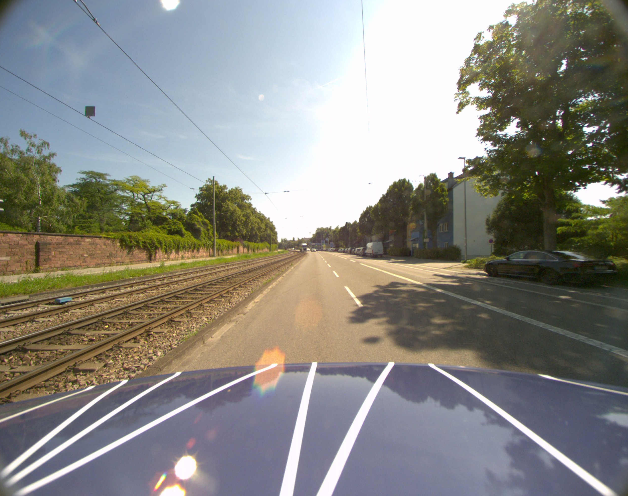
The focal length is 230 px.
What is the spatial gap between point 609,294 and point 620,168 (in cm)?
659

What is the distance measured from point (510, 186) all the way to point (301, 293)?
1417 centimetres

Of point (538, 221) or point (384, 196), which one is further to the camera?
point (384, 196)

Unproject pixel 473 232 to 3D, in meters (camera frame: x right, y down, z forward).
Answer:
(20.51, -1.98, 29.10)

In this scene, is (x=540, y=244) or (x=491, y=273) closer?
(x=491, y=273)

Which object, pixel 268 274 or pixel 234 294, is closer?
pixel 234 294

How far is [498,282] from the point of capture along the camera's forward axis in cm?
1086

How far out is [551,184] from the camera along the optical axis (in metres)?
12.4

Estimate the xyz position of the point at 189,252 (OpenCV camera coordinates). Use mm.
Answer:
(-14547, 542, 26606)

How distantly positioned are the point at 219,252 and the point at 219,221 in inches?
616

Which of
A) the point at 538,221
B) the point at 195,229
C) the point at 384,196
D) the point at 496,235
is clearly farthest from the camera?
the point at 384,196

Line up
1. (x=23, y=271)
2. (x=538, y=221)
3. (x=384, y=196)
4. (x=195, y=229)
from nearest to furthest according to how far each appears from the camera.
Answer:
(x=23, y=271) < (x=538, y=221) < (x=195, y=229) < (x=384, y=196)

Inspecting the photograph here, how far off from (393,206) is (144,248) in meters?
33.7

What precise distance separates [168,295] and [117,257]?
1225 centimetres

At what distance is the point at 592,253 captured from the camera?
13.3 meters

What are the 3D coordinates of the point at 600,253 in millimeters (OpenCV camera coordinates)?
(16559, 346, 13048)

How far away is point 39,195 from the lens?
81.7 ft

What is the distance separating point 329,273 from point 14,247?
15815 millimetres

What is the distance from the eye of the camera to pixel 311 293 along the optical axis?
8.16 m

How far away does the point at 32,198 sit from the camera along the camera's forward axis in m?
23.9

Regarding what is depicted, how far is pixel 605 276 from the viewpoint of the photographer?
8366 mm

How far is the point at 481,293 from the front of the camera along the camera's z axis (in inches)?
315

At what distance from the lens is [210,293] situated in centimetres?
898
